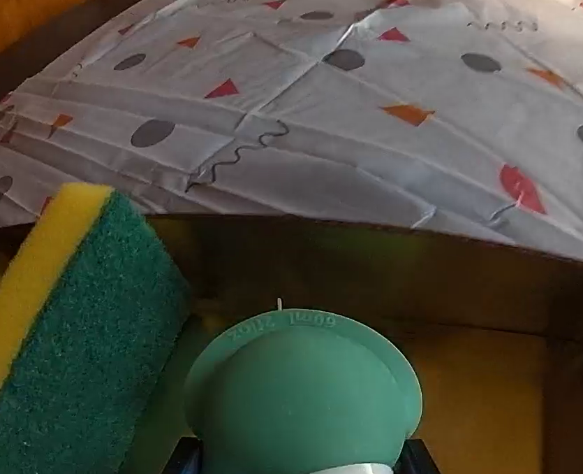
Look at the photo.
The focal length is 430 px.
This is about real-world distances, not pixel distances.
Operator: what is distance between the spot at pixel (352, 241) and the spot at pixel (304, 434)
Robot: Straight line: 6.6 centimetres.
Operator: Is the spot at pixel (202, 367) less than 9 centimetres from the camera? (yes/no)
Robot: no
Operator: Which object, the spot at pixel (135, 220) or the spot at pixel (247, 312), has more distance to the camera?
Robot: It would be the spot at pixel (247, 312).
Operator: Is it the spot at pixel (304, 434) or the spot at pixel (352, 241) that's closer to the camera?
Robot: The closer one is the spot at pixel (304, 434).
